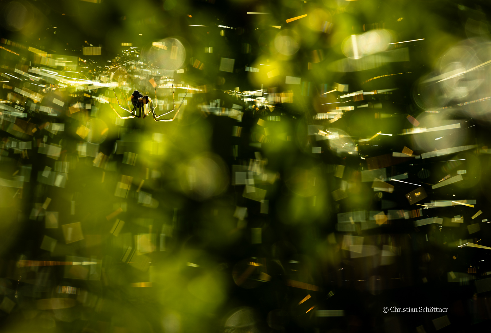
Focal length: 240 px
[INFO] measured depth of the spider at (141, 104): 6.6 cm.
